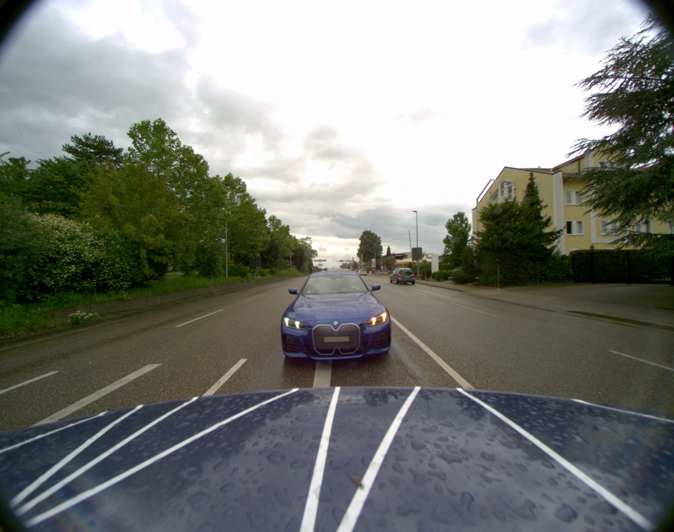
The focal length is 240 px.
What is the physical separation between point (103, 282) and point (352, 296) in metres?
10.5

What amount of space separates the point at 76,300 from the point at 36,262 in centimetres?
161

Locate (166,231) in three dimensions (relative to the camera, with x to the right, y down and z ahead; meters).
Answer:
(-9.39, -2.00, 12.91)

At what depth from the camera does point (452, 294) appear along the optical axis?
585 inches

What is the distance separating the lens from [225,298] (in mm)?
15698

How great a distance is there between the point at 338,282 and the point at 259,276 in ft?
82.7

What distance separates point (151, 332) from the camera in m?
7.04

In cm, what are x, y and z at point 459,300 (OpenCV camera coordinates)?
(591, 158, 1156)

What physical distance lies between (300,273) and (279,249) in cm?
2643

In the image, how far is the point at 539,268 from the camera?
50.3 ft

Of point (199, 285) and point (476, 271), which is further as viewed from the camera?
point (476, 271)

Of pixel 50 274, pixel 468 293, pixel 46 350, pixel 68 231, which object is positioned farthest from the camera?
pixel 468 293

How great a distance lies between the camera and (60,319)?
7.43 meters

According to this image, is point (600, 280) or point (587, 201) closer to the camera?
point (587, 201)

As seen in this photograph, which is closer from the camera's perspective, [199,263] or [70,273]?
[70,273]

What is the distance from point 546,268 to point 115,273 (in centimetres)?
2340

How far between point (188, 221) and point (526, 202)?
22189mm

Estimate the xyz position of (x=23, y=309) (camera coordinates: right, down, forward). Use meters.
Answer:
(-10.32, 1.33, 7.77)

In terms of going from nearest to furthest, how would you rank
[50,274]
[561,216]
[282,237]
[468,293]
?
[50,274] < [468,293] < [561,216] < [282,237]

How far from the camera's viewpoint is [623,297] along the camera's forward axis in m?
10.2

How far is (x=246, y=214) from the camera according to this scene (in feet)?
76.9

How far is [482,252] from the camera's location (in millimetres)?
16684

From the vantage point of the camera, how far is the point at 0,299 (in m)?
6.63
